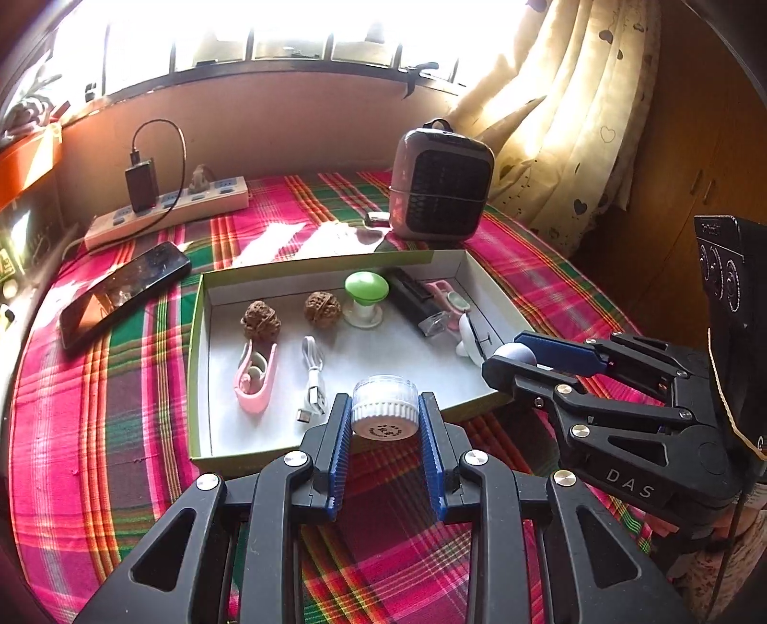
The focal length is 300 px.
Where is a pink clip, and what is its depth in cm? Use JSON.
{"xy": [254, 384], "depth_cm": 16.9}
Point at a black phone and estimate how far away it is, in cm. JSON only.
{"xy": [145, 284], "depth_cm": 20.7}
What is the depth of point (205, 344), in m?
0.181
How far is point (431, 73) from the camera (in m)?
0.440
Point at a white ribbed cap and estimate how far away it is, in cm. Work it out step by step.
Position in the image: (384, 402)
Edge pixels: (352, 407), (418, 407)
Size in pixels = 418 - 352 = 66 px
Physical size ≈ 2.5 cm
Depth = focal length × physical size / size in pixels = 300 × 2.5 / 66 = 11.4 cm
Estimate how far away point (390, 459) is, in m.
0.164
